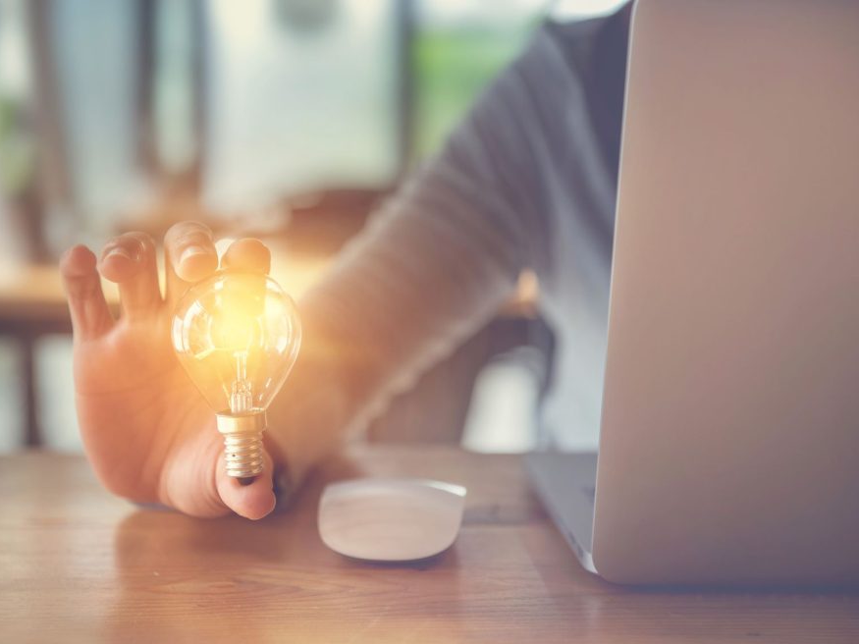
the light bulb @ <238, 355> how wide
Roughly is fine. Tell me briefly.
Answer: To grasp the light bulb @ <238, 355>, the gripper must open about 4 centimeters.
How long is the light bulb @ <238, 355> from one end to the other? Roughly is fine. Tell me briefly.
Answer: Judging from the image, the light bulb @ <238, 355> is about 7 centimeters long.
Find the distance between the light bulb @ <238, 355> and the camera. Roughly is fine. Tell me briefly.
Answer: Relative to the camera, the light bulb @ <238, 355> sits at a depth of 39 centimeters.
